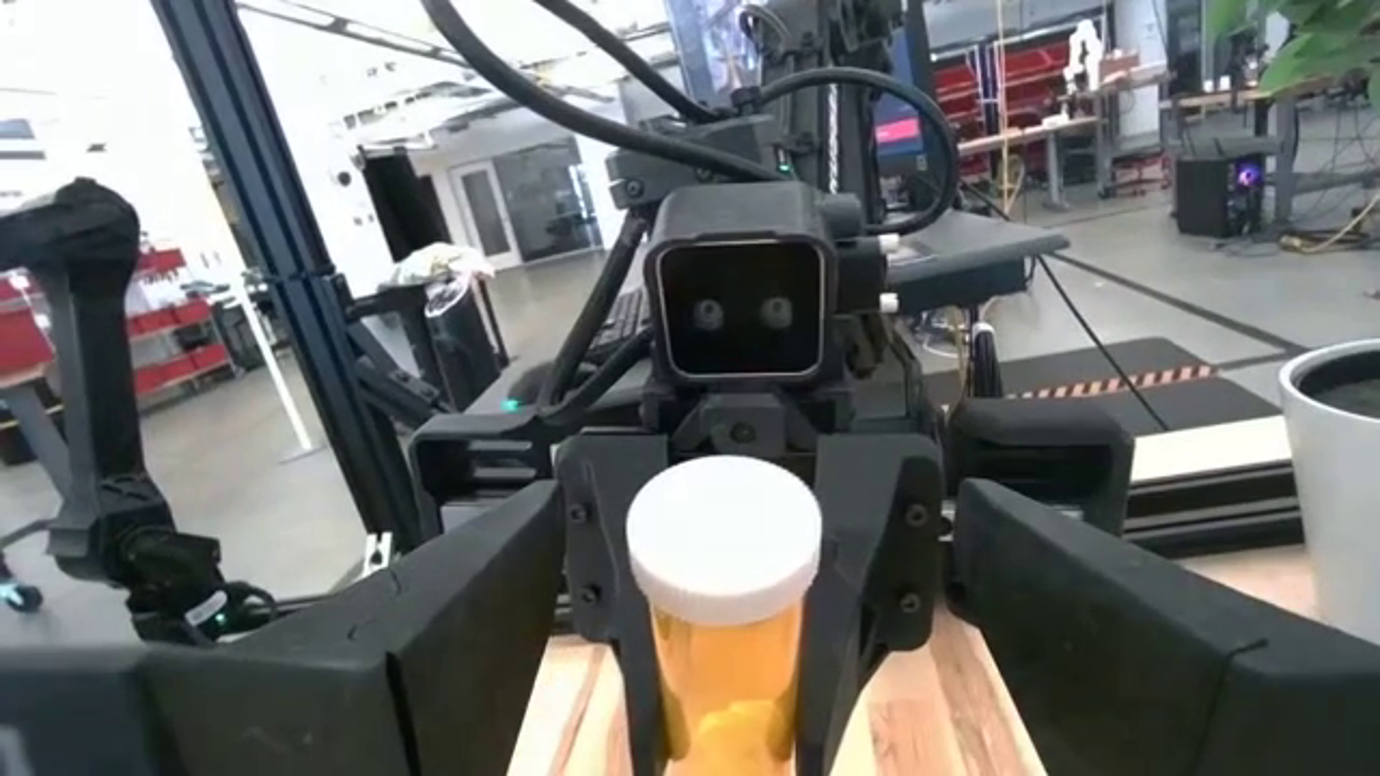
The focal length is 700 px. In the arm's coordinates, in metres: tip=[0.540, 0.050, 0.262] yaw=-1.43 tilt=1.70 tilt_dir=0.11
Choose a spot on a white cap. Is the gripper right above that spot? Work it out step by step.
White cap: pixel (725, 524)
Where the gripper would land: (809, 704)
Gap right in the image ~ -0.006 m
Gap up in the image ~ -0.005 m (as if seen from straight overhead; perspective puts the point's pixel above the landing spot)
Image right, in the arm's axes = (cos(yaw), sin(yaw)) = (cos(-1.43), sin(-1.43)) = (0.140, -0.990)
Image up, in the arm's axes = (-sin(yaw), cos(yaw)) = (0.990, 0.140)
Move = gap right * image right + gap up * image up = -0.006 * (0.140, -0.990) + (-0.005) * (0.990, 0.140) = (-0.006, 0.005) m
Target = tip + move = (0.540, 0.050) + (-0.006, 0.005) = (0.534, 0.055) m
Length of the move = sqrt((-0.006)**2 + 0.005**2) = 0.008 m
Lined up (within 0.02 m)? 0.008 < 0.02, so yes
